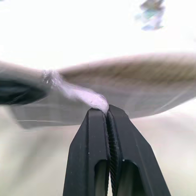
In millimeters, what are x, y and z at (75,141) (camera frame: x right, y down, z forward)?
(-9, 18, 65)

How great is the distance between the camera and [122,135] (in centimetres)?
6.7

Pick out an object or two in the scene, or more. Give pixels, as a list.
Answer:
- white zipper pull cord [81, 92]

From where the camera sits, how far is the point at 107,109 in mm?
85

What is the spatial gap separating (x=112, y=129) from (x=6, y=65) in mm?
106

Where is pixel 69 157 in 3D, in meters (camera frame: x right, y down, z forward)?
(-0.011, 0.022, 0.060)

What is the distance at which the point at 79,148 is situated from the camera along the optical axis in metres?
0.062

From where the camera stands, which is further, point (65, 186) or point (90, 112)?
point (90, 112)

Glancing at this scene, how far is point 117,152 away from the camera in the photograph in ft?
0.203

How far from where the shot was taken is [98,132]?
6.7 cm

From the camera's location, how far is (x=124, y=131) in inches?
2.71

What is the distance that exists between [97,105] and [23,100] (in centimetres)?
7.7

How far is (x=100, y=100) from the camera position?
90 mm

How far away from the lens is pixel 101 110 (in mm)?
83
